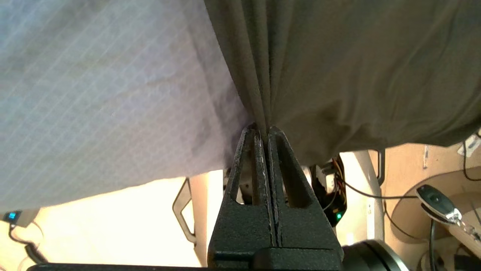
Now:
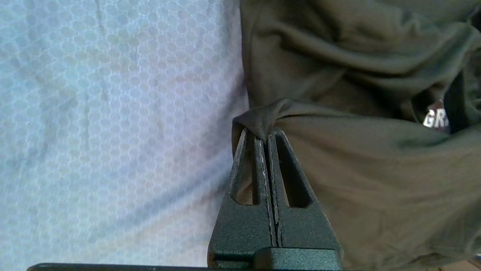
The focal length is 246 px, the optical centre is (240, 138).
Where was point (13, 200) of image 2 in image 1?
out of view
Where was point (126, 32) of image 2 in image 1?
out of view
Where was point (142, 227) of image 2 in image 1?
[24, 68]
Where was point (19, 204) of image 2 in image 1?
out of view
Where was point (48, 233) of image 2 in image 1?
out of view
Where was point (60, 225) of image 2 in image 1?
out of view
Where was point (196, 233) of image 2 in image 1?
[110, 76]
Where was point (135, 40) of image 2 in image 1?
out of view
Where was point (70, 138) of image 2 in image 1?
out of view
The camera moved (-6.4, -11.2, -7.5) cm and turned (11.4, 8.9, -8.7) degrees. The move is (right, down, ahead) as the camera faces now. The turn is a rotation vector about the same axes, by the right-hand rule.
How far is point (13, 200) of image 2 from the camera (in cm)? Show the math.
Match in image 1: out of view, so can't triangulate
Estimated depth ≈ 18.2 cm
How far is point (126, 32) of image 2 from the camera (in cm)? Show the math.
Match in image 1: out of view, so can't triangulate
Estimated depth ≈ 17.7 cm
